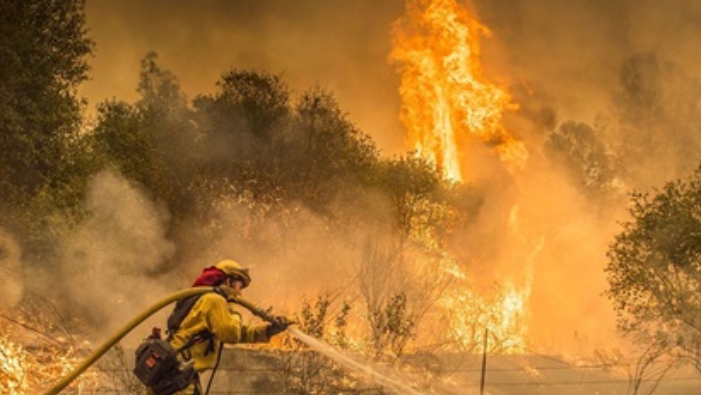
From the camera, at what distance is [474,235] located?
112 ft

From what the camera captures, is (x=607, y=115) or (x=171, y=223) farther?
(x=607, y=115)

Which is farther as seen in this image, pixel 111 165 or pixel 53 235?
pixel 111 165

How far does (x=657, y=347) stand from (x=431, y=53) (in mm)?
21742

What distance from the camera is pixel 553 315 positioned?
34.0m

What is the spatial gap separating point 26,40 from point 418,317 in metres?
10.5

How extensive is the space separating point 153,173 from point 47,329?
13.0 metres

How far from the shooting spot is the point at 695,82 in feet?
144

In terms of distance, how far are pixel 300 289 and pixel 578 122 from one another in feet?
83.9

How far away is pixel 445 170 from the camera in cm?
3372

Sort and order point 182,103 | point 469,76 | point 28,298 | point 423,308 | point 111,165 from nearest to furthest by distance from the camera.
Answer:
point 423,308, point 28,298, point 111,165, point 469,76, point 182,103

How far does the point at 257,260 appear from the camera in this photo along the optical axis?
85.1 feet

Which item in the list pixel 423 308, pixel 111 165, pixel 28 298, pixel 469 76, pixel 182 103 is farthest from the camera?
pixel 182 103

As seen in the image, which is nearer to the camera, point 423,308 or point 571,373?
point 423,308

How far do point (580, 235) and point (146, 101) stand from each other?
813 inches

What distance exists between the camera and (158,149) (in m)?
27.5

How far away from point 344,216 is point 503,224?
911cm

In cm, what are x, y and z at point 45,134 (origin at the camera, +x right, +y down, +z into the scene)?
(-701, -145, 1829)

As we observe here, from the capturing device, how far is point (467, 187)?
34.1 meters

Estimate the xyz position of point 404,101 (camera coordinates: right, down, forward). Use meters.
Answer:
(2.32, -4.15, 35.11)

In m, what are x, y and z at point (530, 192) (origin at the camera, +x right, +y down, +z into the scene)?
(8.39, -0.24, 37.97)

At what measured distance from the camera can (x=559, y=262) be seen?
3538 cm

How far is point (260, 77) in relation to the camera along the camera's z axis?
31549mm
